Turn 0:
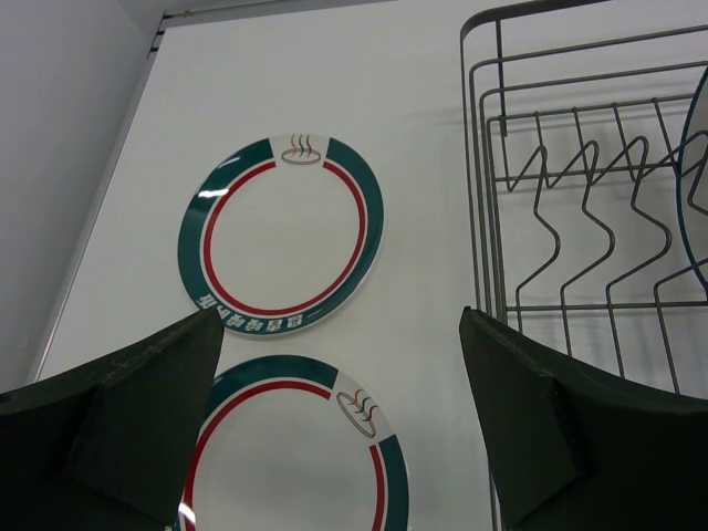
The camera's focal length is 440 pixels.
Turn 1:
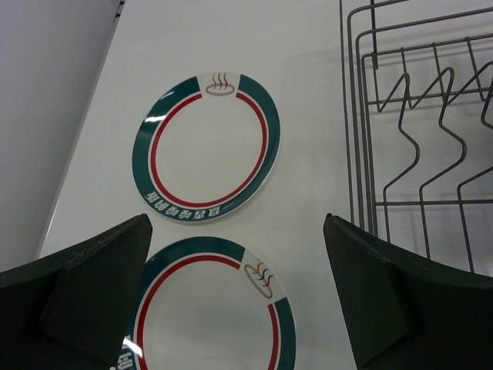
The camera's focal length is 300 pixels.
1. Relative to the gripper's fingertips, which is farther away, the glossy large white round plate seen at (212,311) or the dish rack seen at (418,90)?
the dish rack
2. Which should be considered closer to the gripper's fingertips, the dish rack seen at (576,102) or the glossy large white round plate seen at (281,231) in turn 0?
the glossy large white round plate
